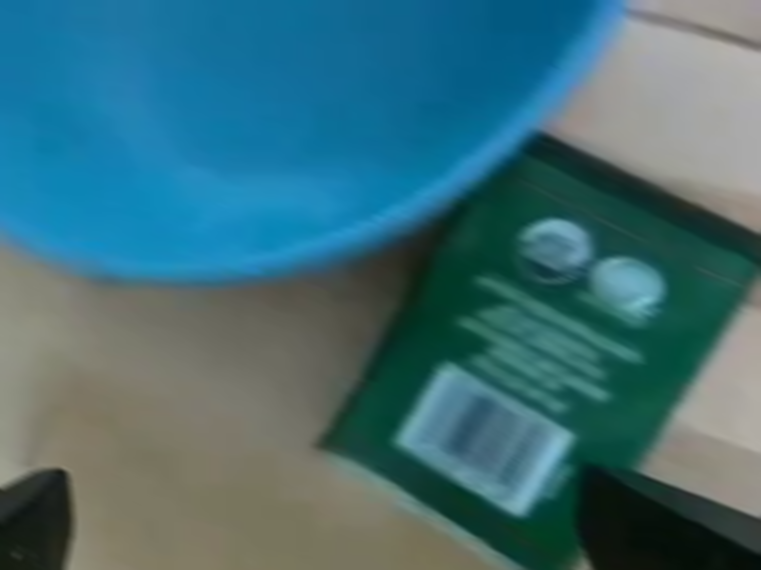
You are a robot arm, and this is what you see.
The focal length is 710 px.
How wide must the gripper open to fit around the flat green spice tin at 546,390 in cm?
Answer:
5.6
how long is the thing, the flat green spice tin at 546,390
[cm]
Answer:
7.9
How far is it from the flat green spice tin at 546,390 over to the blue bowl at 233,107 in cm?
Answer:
10.7
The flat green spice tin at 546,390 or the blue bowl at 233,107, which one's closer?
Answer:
flat green spice tin
